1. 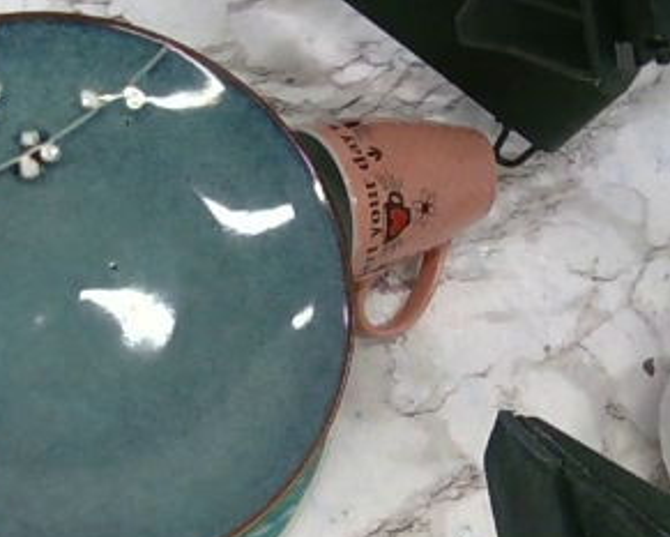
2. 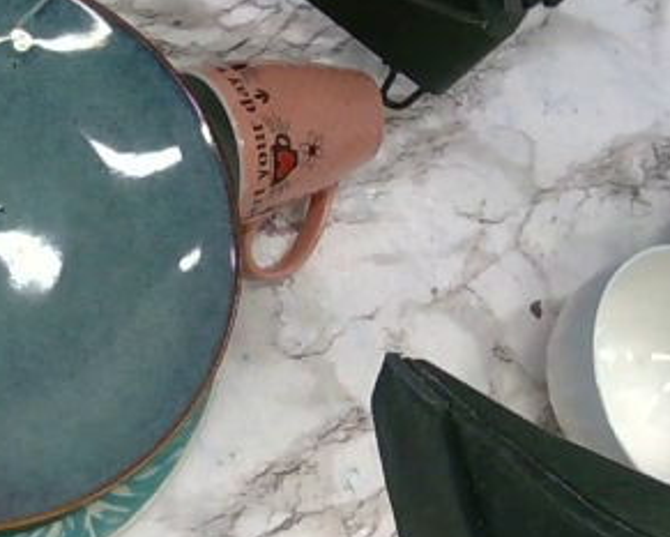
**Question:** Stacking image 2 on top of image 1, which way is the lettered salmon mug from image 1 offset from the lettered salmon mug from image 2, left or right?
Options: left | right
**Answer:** right

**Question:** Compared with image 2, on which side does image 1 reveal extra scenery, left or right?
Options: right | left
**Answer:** left

